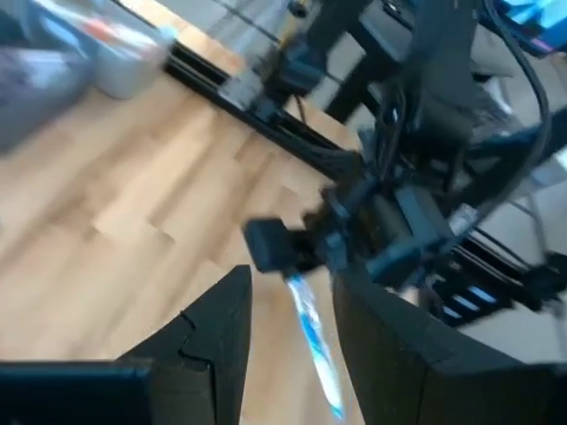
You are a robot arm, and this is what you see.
Question: how much deeper in the frame is the point at <200, 106> than the point at <4, 308>
Answer: 11.7 in

Question: Estimate depth: the point at <530, 307>.
Answer: 29.3 in

Question: Tell which is farther away: the point at <561, 19> or the point at <33, 69>.
Answer: The point at <561, 19>

Question: From the camera, how far is the point at <254, 342>?
Answer: 17.3 in

